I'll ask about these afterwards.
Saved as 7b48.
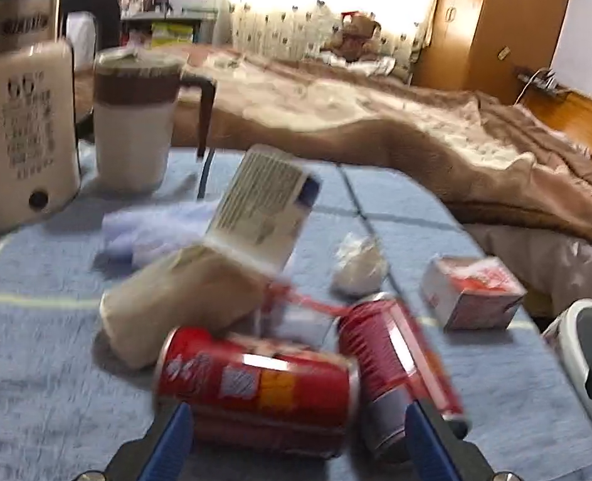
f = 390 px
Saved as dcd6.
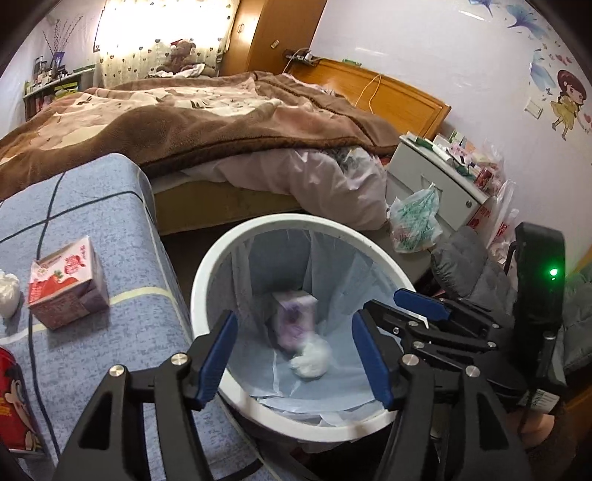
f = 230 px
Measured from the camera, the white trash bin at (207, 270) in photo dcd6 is 0.181 metres away.
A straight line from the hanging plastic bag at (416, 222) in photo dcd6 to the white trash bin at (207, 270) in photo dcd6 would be 0.740 metres long.
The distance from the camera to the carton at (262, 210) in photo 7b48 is 0.190 metres.
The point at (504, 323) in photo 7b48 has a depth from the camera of 0.274 metres.
